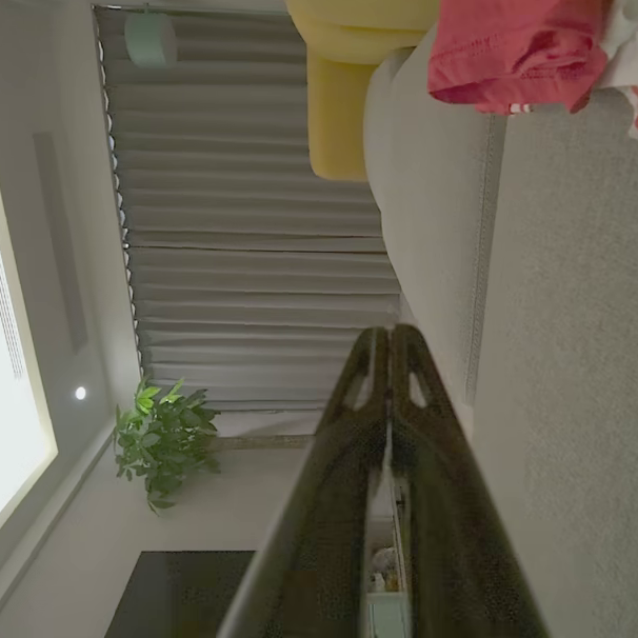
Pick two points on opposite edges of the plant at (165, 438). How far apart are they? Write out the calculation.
Actual size: about 71.3 cm
Edges: (165, 394), (167, 507)
Size in the image = sqrt((167 - 165)^2 + (507 - 394)^2) = 113 px
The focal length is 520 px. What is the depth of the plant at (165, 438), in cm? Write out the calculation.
Distance from the camera = focal length * actual size / size in the image = 520 * 71.3 / 113 = 328.1 cm
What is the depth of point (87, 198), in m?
3.469
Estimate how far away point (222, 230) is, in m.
3.662
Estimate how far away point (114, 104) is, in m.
3.335
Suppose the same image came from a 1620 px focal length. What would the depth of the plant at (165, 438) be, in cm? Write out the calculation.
Distance from the camera = focal length * actual size / size in the image = 1620 * 71.3 / 113 = 1022.2 cm
